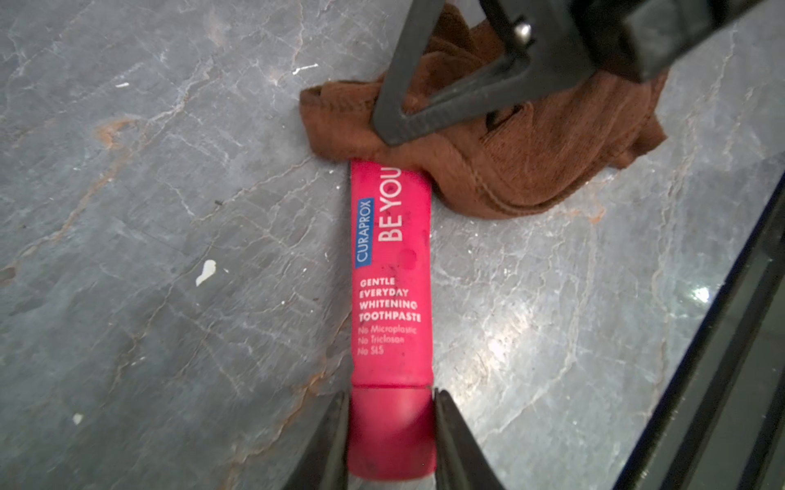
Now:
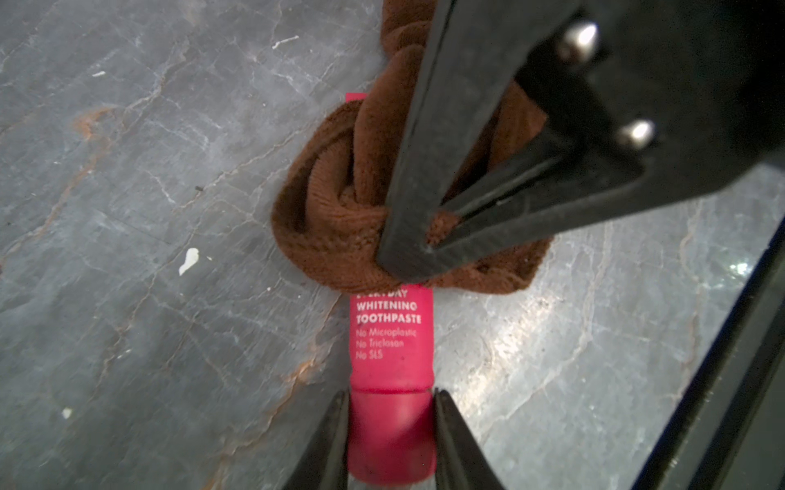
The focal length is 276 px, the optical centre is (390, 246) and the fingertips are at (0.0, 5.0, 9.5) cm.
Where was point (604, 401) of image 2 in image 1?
[585, 417]
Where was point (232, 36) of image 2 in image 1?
[255, 59]
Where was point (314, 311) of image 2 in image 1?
[325, 326]
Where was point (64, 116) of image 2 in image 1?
[86, 124]
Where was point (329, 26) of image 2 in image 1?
[346, 58]
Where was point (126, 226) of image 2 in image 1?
[145, 236]
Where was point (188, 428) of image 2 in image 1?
[200, 435]
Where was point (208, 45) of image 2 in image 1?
[231, 65]
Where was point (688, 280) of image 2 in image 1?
[658, 309]
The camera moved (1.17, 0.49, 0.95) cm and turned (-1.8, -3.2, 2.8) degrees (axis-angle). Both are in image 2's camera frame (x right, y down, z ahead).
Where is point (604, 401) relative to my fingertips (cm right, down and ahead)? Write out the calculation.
Same point in image 1: (585, 417)
Lens distortion: small
Without the rotation = (585, 417) rotated by (1.8, 3.2, -2.8) degrees = (613, 402)
Disparity in x = 613 - 604 = 9 px, too small to triangulate
Depth ~ 11.6 cm
Right of the camera ~ 9.1 cm
Down from the camera ~ 6.1 cm
Offset = (right, down, depth) - fingertips = (9.1, 6.1, 11.6) - (0.0, 5.0, 9.5) = (9.1, 1.1, 2.1) cm
Between the fingers? no
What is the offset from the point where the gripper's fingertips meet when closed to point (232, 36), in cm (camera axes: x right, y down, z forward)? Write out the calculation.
Same point in image 1: (255, 59)
Lens distortion: small
Without the rotation = (255, 59) rotated by (1.8, 3.2, -2.8) degrees = (262, 58)
Disparity in x = 262 - 232 = 30 px
Pixels from centre = 262 - 390 = -128 px
Depth = (focal length * move right - pixels from centre * move ahead) / disparity = (276 * 1.17 - (-128) * 0.95) / 30 = (322.92 - (-121.6)) / 30 = 444.52 / 30 = 14.8 cm
Right of the camera ~ -8.5 cm
Down from the camera ~ -10.6 cm
Offset = (right, down, depth) - fingertips = (-8.5, -10.6, 14.8) - (0.0, 5.0, 9.5) = (-8.5, -15.6, 5.3) cm
Between the fingers? no
